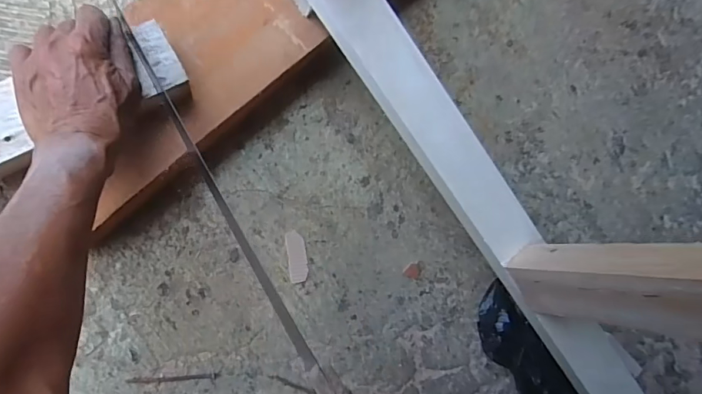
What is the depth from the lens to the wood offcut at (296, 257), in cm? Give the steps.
Edge pixels: (293, 230), (300, 283)
Physical span across the line of sight ≈ 6.7 cm
Span in pixels = √((300 − 293)² + (283 − 230)²) = 53 px
Focal length ≈ 450 px
Depth = focal length × physical span / span in pixels = 450 × 6.7 / 53 = 56.9 cm
